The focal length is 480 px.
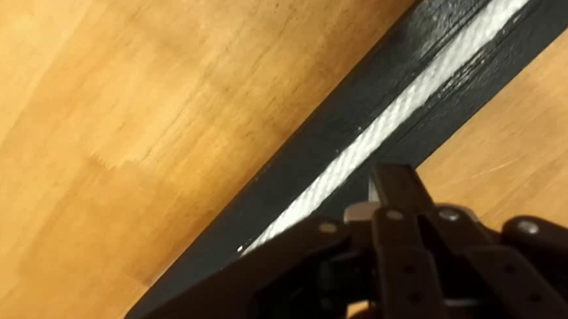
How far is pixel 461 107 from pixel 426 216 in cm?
15.3

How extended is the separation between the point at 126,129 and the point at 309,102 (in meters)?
0.134

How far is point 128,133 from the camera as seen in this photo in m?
0.351

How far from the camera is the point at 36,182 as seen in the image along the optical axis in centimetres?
37.5

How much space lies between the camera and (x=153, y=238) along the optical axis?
1.275ft

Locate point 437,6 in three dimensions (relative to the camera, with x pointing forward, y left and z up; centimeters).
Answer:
(23.9, -7.9, 7.9)

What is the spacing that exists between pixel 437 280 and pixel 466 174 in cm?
26.9

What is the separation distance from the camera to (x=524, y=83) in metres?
0.309

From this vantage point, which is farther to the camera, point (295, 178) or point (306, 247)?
point (295, 178)

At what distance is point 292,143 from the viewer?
0.280 m

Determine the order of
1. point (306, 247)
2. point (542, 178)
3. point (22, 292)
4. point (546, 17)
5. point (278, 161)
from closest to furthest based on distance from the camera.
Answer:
point (306, 247), point (546, 17), point (278, 161), point (542, 178), point (22, 292)

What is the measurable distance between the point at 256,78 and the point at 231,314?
0.812 feet

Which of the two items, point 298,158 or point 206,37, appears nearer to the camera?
point 298,158

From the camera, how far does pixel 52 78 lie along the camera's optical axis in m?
0.337

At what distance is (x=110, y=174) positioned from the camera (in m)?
0.366

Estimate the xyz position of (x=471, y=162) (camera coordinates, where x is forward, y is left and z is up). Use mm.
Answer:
(337, -135, -2)

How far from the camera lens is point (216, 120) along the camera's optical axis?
0.340 metres

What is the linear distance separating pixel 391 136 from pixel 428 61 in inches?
1.83

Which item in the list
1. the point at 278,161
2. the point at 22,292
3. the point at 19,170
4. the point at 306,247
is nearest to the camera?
the point at 306,247

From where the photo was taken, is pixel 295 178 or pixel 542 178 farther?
pixel 542 178

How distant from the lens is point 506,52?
9.66 inches

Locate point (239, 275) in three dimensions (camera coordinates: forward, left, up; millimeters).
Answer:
(103, 9, -25)

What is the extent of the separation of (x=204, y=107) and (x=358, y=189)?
0.125 m
